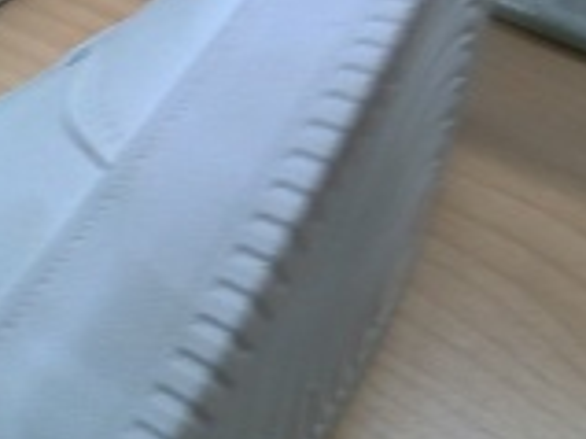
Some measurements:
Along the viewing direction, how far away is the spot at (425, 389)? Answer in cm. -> 20.0 cm
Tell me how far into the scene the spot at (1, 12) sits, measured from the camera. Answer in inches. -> 11.3 in
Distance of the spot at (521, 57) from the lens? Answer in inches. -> 10.4 in
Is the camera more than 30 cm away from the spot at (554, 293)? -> nope
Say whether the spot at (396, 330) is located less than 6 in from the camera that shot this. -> nope
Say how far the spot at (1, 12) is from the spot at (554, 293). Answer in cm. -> 21.2 cm
